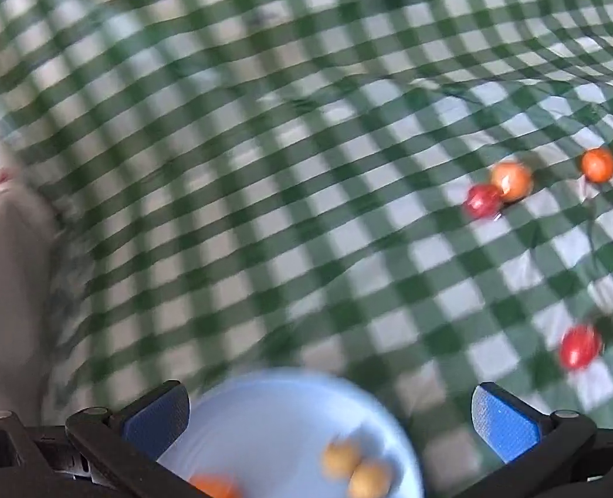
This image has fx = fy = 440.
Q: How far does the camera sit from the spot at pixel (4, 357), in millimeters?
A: The spot at pixel (4, 357) sits about 316 millimeters away.
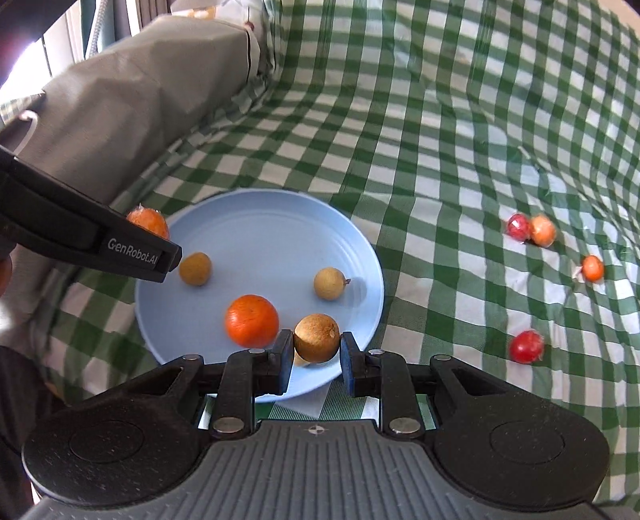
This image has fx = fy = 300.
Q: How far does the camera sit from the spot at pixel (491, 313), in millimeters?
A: The spot at pixel (491, 313) sits about 253 millimeters away.
